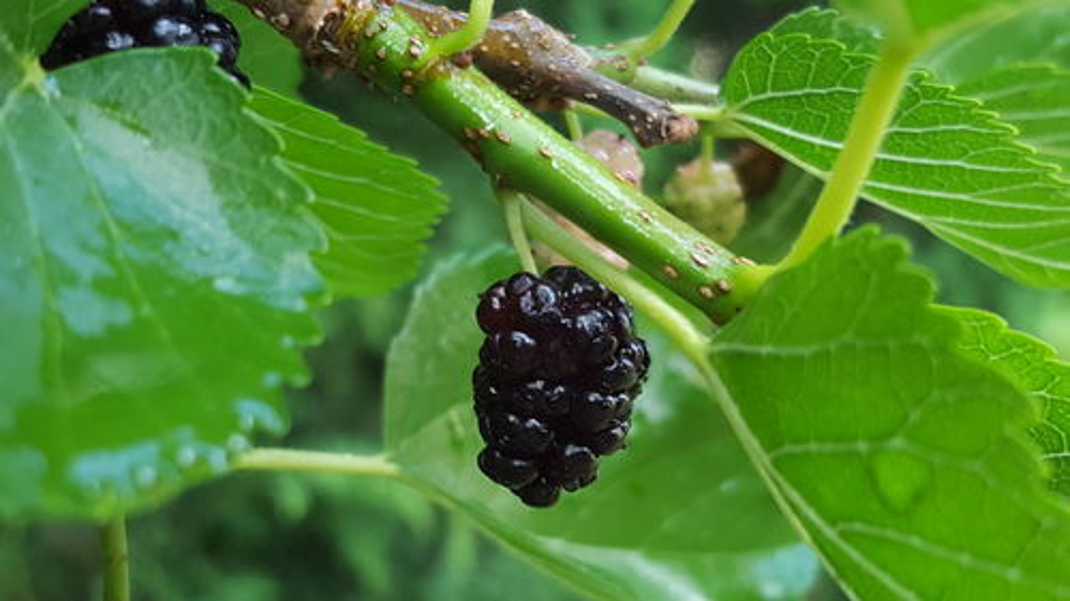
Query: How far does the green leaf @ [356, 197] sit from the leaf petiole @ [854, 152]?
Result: 2.4 inches.
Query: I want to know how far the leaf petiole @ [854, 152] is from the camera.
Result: 7.1 inches.
